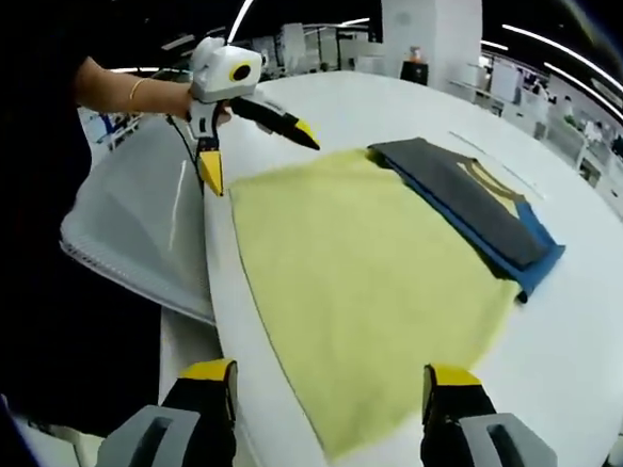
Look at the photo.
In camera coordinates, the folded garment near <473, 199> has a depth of 0.26 m.
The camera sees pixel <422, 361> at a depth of 0.14 m.
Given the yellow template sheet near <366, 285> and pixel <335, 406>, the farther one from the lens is the yellow template sheet near <366, 285>.
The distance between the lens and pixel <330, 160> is 0.36 m.
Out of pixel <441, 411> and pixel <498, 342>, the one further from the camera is pixel <498, 342>.
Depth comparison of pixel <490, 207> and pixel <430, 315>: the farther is pixel <490, 207>.
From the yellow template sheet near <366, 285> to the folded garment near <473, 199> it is 0.21 m.
